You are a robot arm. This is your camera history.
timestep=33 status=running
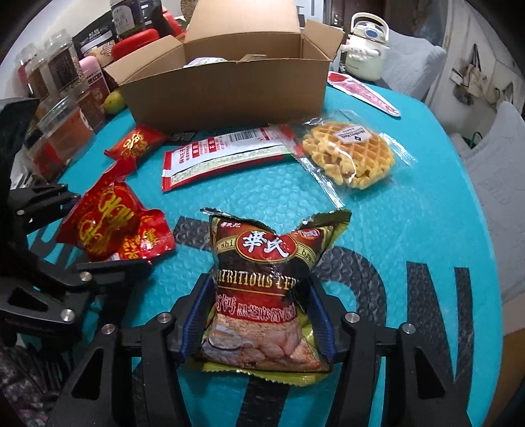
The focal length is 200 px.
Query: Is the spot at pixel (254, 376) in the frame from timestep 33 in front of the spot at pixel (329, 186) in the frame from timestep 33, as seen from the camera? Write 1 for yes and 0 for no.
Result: 1
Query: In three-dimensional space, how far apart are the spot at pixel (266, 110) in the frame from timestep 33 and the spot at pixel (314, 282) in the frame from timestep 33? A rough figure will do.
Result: 178 millimeters
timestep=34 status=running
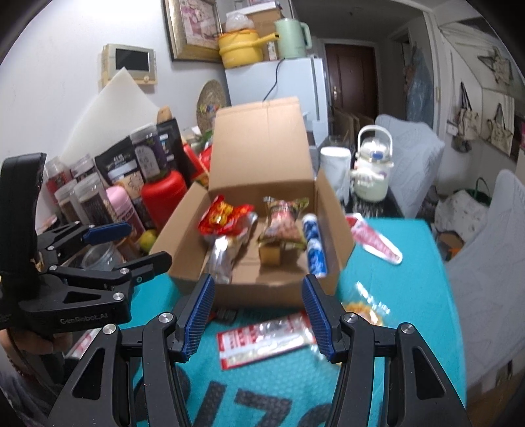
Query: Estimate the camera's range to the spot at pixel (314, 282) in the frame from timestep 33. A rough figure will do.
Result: 99 millimeters
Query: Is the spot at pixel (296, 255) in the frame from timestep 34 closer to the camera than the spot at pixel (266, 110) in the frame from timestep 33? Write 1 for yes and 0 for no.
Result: 0
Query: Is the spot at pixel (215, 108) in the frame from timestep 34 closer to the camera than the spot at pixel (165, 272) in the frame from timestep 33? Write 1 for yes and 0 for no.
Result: 0
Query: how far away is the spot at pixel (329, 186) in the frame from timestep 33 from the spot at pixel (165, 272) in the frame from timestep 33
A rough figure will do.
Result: 143 millimeters
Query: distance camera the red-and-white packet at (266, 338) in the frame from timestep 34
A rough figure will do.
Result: 241 millimeters
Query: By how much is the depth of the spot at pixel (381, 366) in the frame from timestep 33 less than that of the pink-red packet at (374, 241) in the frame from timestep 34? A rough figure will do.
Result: 253 millimeters
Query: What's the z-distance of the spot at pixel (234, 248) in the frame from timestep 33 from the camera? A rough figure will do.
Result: 91 millimeters
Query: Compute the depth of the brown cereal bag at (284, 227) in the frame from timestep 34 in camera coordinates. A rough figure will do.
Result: 304 millimeters
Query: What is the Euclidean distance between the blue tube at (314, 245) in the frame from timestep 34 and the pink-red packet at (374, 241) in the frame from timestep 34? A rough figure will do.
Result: 128 millimeters
